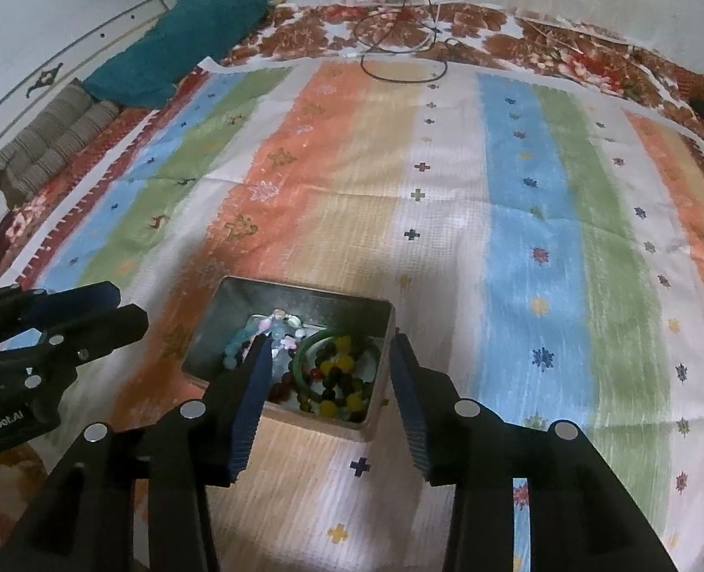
Question: Give me the range from the camera to the spot at pixel (409,335).
a: 28.7 cm b: 64.8 cm c: 43.1 cm
Answer: a: 28.7 cm

Question: Depth to the spot at pixel (466,114), please.
a: 46.0 cm b: 95.6 cm
Answer: a: 46.0 cm

Question: Order the spot at pixel (127,268) and the spot at pixel (166,62) by distance to the camera: which is closest?
a: the spot at pixel (166,62) b: the spot at pixel (127,268)
Answer: b: the spot at pixel (127,268)

Question: Estimate, in the real 3D scene, the distance from the spot at pixel (466,114) to the spot at pixel (127,268).
a: 53.3 cm b: 32.8 cm
Answer: a: 53.3 cm

Question: Is it more than 4 cm from the camera to the spot at pixel (245,416)?
a: Yes b: No
Answer: a: Yes

Question: camera to the spot at pixel (525,161) distance pls
a: 24.5 cm b: 39.2 cm
Answer: b: 39.2 cm

